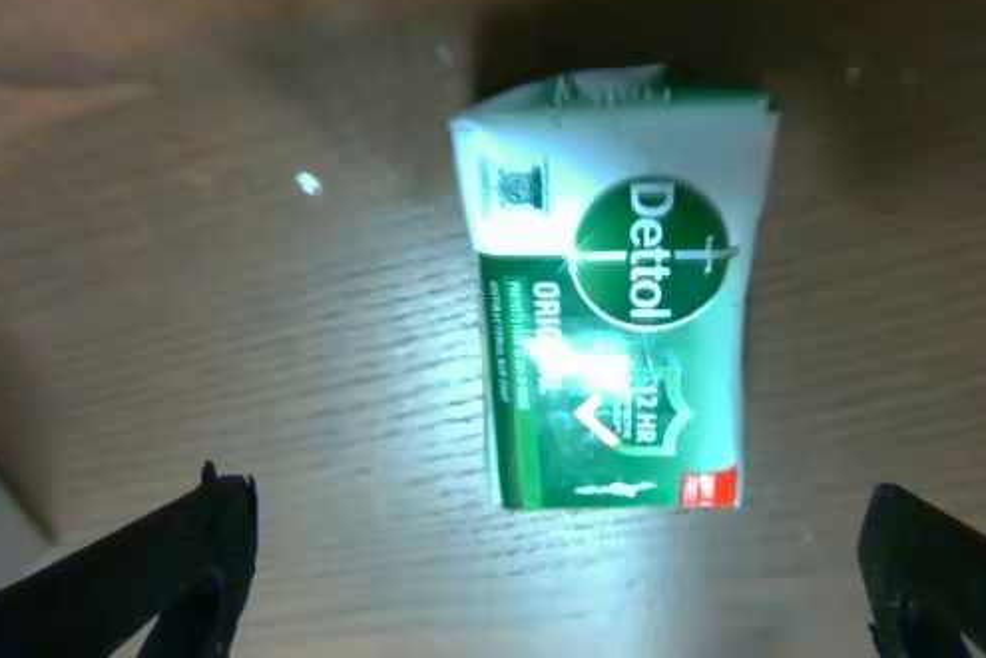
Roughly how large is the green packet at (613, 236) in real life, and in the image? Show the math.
True size ≈ 8.6 cm
Edge pixels: (613, 70), (613, 505)
Size in the image = 505 − 70 = 435 px
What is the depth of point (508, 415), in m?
0.129
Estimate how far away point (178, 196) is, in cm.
14.3
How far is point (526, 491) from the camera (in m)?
0.137
